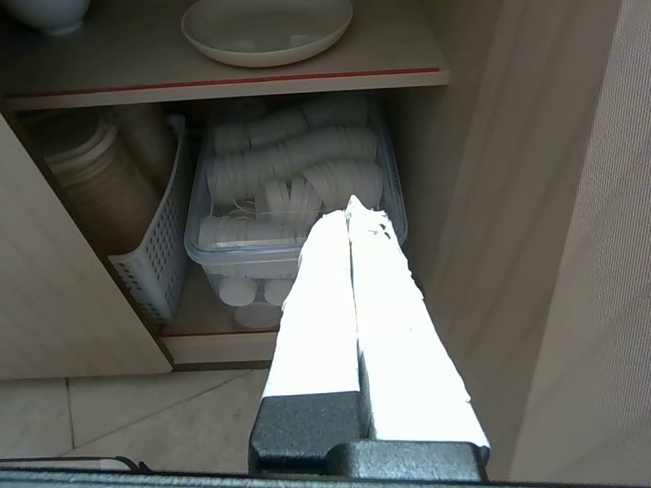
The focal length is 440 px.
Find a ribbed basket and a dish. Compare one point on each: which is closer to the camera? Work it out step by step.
Ribbed basket: pixel (152, 266), depth ~ 67.1 cm
Dish: pixel (248, 32), depth ~ 55.4 cm
Compare the depths: 55.4 < 67.1
Answer: dish
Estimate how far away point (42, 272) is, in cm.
51.9
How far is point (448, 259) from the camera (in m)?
0.504
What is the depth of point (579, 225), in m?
0.266
